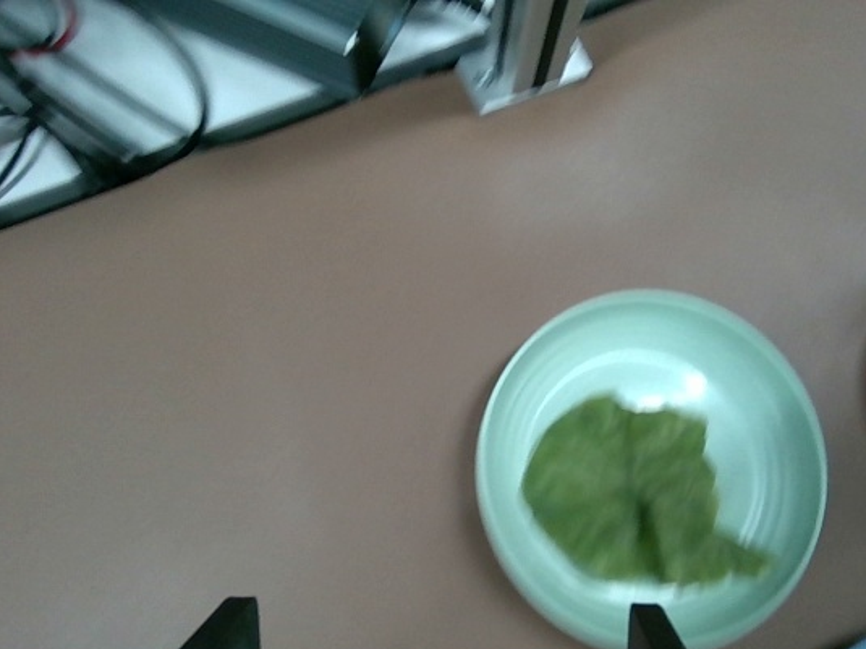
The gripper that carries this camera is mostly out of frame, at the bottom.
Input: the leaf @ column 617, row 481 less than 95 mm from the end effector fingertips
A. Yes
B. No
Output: B.
